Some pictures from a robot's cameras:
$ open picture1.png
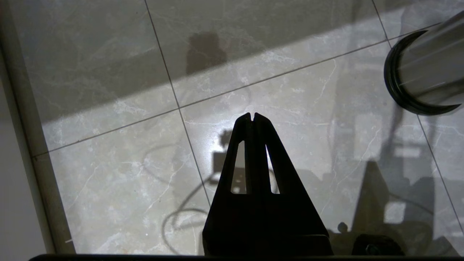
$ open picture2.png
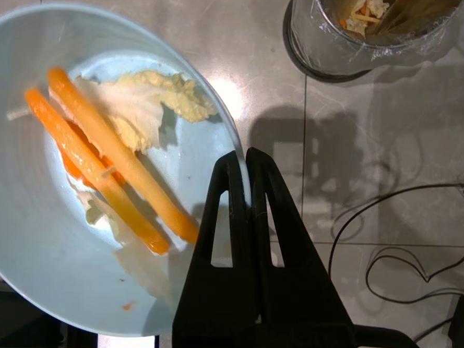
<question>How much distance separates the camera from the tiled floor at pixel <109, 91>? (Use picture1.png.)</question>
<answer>The camera is 65.5 cm from the tiled floor at pixel <109, 91>.</answer>
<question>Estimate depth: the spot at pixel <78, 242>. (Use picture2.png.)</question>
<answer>About 15.9 cm from the camera.</answer>
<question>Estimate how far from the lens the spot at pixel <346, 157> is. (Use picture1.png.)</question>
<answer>Maybe 63.3 cm.</answer>
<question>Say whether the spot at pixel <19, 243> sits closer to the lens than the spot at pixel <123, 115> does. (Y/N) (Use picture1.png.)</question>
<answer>Y</answer>
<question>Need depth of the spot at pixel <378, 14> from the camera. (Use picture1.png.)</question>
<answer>Somewhere near 66.2 cm.</answer>
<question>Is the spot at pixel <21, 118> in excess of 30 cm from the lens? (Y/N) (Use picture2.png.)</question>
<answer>N</answer>
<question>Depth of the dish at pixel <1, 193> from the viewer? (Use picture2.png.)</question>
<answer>I'd estimate 13.9 cm.</answer>
